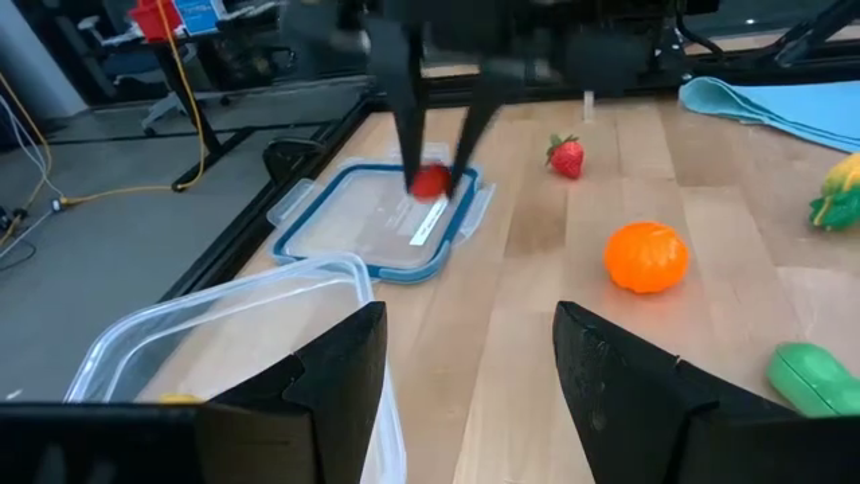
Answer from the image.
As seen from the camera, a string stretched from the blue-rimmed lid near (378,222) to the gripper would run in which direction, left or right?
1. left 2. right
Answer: 2. right
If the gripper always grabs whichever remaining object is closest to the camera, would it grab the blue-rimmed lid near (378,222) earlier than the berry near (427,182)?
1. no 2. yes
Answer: 1. no
